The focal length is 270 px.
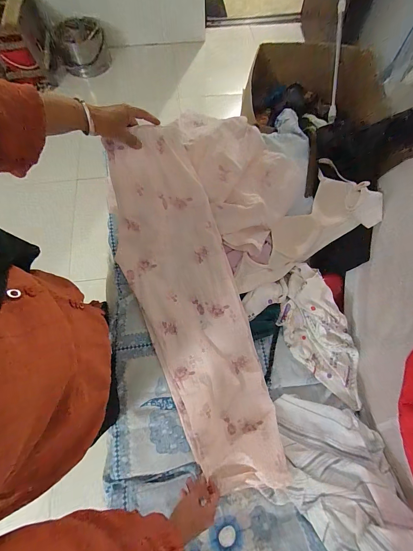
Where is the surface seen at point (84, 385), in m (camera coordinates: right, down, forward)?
(-0.159, 0.144, 0.357)

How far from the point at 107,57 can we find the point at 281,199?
202.8 centimetres

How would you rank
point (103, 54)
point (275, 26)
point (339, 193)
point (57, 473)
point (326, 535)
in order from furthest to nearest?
point (275, 26), point (103, 54), point (339, 193), point (326, 535), point (57, 473)

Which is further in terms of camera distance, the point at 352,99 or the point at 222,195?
the point at 352,99

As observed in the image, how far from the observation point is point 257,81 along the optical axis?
1.426m

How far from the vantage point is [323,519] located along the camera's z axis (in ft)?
1.660

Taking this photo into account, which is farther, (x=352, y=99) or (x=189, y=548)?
(x=352, y=99)

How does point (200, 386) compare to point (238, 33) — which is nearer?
point (200, 386)

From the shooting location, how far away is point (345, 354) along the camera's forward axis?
674 mm

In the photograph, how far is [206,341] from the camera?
639 millimetres

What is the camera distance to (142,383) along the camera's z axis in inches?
25.30

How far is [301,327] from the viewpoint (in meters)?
0.681

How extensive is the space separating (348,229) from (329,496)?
588 mm

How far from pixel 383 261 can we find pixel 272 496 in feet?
1.863

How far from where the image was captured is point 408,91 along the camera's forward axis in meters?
1.131

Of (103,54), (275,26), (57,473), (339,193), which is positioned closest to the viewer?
(57,473)

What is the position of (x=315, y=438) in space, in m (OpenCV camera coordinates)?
(0.237, 0.354, 0.578)

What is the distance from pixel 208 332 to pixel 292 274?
0.265 meters

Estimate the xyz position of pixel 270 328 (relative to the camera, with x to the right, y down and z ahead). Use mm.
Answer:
(160, 130, 656)

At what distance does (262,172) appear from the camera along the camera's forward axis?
2.130ft

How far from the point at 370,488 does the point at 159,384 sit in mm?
477

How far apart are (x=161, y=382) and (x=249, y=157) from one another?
0.585 meters

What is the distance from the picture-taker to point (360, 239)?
2.209ft
